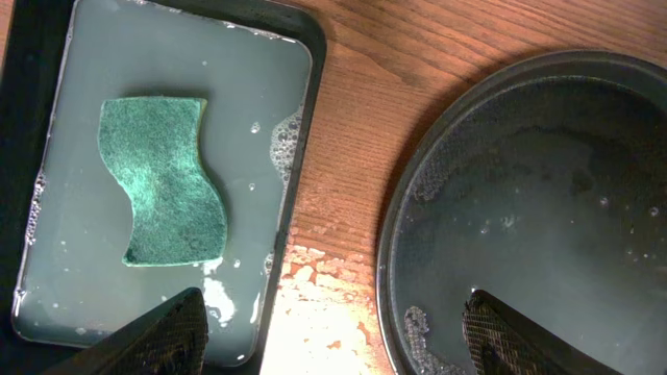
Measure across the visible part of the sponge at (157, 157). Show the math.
Physical span: about 11.2 cm
Endpoints: (146, 97), (177, 265)
Span in pixels = sqrt((177 - 146)^2 + (265 - 97)^2) = 171 px
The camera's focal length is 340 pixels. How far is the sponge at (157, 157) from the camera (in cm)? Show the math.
Distance = focal length * physical span / span in pixels = 340 * 11.2 / 171 = 22.3 cm
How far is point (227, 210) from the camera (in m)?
0.256
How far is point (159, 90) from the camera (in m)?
0.248
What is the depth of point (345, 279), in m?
0.278
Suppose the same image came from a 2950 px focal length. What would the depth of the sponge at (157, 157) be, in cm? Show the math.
Distance = focal length * physical span / span in pixels = 2950 * 11.2 / 171 = 193.2 cm
